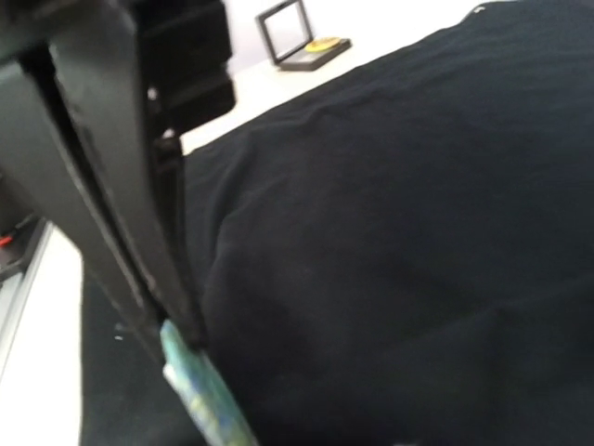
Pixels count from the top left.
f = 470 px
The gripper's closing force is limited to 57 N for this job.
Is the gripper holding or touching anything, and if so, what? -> A slim blue-green object with yellowish patches
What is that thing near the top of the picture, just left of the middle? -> A small open black case
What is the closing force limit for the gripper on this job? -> The closing force limit is 57 N.
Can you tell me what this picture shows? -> A black robotic gripper is over a dark cloth spread on a pale surface, with a slim blue-green object at its tips and a small open black case in the background.
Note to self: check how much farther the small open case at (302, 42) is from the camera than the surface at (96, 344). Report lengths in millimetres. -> 283
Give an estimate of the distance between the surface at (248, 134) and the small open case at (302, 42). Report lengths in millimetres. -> 189
